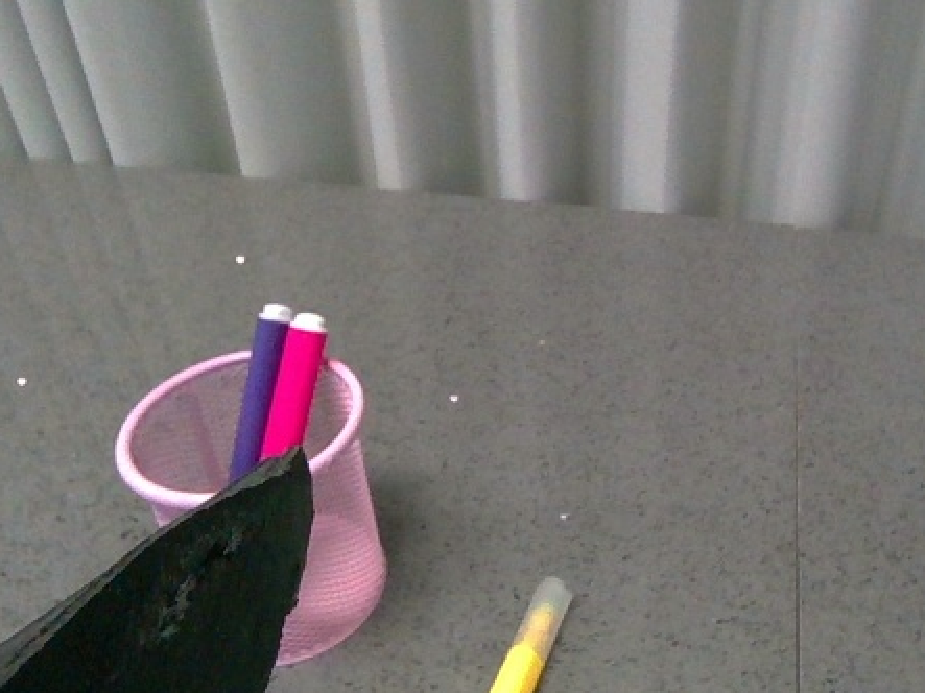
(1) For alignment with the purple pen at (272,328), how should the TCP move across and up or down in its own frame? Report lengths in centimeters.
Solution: left by 12.8, then down by 9.9
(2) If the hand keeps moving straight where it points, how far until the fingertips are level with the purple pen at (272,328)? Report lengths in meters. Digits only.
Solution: 0.199
